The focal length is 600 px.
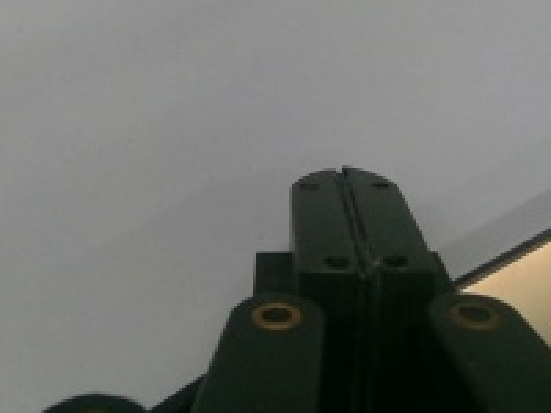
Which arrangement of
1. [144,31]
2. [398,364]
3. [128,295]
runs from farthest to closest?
[144,31]
[128,295]
[398,364]

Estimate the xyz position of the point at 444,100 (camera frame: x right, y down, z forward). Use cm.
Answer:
(3.6, -2.3, 12.8)

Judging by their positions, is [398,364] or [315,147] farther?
[315,147]

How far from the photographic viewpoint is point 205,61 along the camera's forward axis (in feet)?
0.45

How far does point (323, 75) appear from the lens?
133 mm

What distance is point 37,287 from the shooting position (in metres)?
0.12

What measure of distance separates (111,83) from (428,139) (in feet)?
0.24

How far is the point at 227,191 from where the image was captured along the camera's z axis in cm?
12.5

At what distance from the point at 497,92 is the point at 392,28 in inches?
1.08

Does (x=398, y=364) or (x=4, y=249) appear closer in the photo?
(x=398, y=364)

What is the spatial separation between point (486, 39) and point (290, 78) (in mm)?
45

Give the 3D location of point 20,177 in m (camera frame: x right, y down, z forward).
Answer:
(-0.056, -0.006, 0.130)

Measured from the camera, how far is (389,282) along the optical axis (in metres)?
0.07

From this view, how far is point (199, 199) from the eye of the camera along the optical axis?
125 mm

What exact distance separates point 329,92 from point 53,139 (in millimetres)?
62

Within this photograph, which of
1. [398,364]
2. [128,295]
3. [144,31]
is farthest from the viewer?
[144,31]

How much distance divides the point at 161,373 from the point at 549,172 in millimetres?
86

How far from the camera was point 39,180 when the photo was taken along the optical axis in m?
0.13

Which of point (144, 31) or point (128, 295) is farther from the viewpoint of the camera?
point (144, 31)

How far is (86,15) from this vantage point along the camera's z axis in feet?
0.47

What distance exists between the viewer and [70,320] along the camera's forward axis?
118 mm

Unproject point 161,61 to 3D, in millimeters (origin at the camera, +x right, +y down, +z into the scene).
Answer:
(-27, -34, 138)

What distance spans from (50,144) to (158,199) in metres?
0.03
